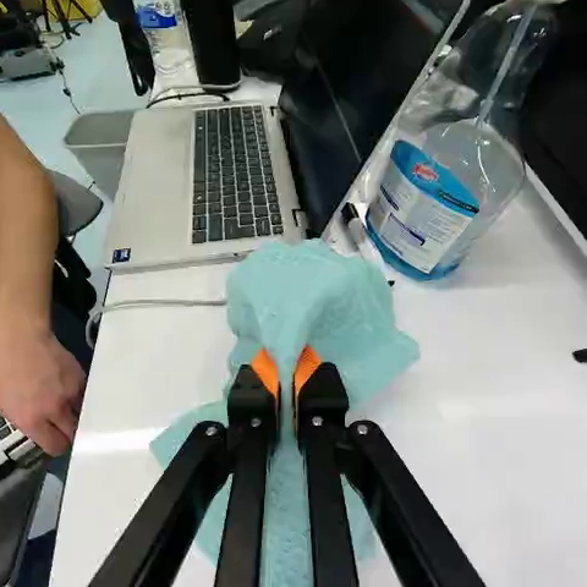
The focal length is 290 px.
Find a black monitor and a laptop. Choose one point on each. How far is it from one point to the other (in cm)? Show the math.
Black monitor: at (362, 49), depth ≈ 25.2 cm
Laptop: at (220, 180), depth ≈ 37.5 cm
Offset in the image plane ≈ 16.3 cm
Depth offset = 37.5 − 25.2 = 12.3 cm
Total distance = √(offset in the image plane² + depth offset²) = √(16.3² + 12.3²) = 20.4 cm
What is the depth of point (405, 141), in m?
0.237
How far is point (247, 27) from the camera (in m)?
0.550
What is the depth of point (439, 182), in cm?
22.6
